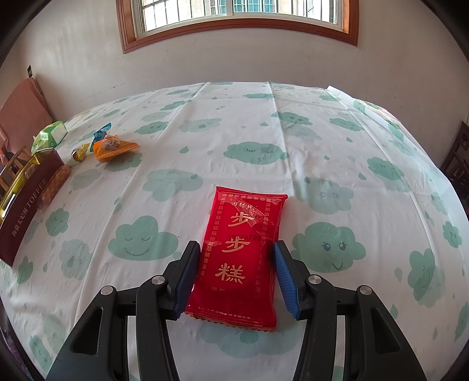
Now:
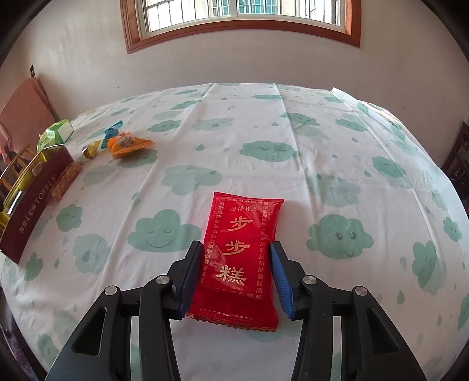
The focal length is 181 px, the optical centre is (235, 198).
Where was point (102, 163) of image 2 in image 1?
[90, 167]
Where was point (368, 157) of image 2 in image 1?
[363, 159]
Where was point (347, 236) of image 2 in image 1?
[336, 247]
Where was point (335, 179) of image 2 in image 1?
[325, 183]
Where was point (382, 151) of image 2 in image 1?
[378, 152]
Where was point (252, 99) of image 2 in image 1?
[243, 98]
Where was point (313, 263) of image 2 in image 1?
hidden
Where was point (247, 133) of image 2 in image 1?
[234, 134]
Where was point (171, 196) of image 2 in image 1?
[151, 202]
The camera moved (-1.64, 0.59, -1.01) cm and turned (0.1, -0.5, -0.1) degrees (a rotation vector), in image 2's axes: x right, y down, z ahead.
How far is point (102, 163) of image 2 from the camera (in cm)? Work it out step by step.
Same point in image 1: (90, 167)
Lens distortion: too large to triangulate
Depth: about 22.9 cm
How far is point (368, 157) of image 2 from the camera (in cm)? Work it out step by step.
Same point in image 1: (363, 159)
Lens distortion: too large to triangulate
Depth: about 20.5 cm
